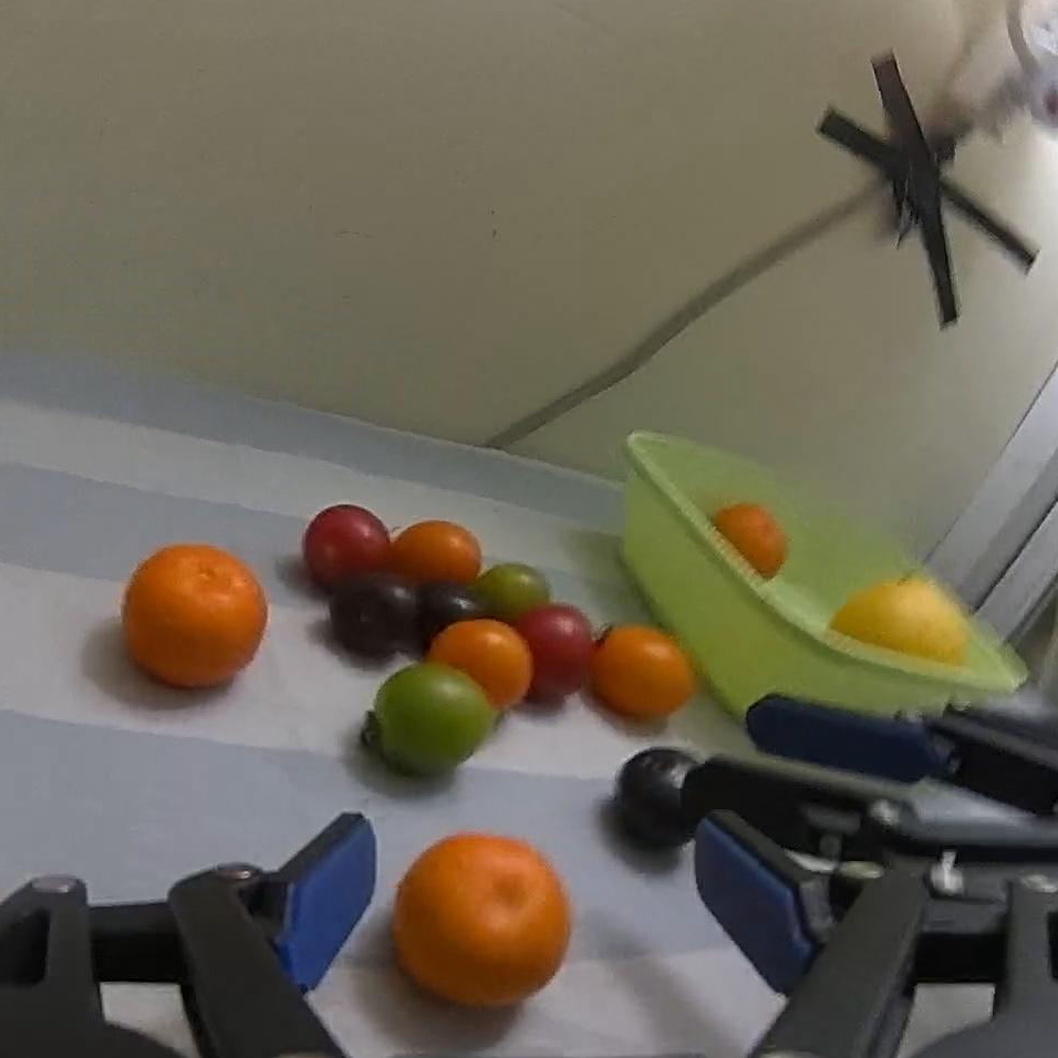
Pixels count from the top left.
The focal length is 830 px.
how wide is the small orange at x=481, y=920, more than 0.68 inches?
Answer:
Yes
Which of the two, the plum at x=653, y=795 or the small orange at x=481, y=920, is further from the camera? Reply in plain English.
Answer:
The plum is farther.
